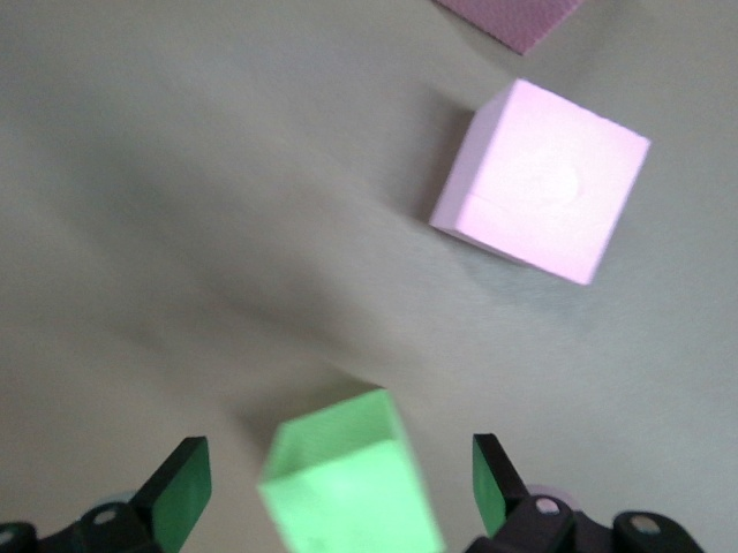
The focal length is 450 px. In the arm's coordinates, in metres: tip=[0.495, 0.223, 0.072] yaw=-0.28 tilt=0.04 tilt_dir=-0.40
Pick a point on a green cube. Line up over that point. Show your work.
Green cube: pixel (347, 478)
Going straight down, the gripper lands at: (344, 372)
Gap right in the image: about 0.001 m
Gap up in the image: about -0.025 m
Image right, in the arm's axes = (cos(yaw), sin(yaw)) = (cos(-0.28), sin(-0.28)) = (0.961, -0.276)
Image up, in the arm's axes = (-sin(yaw), cos(yaw)) = (0.276, 0.961)
Move = gap right * image right + gap up * image up = 0.001 * (0.961, -0.276) + (-0.025) * (0.276, 0.961) = (-0.006, -0.024) m
New position = tip + move = (0.495, 0.223) + (-0.006, -0.024) = (0.489, 0.199) m
Distance to move = sqrt((-0.006)^2 + (-0.024)^2) = 0.025 m
Lined up before the move (within 0.02 m)? 0.025 >= 0.02, so no
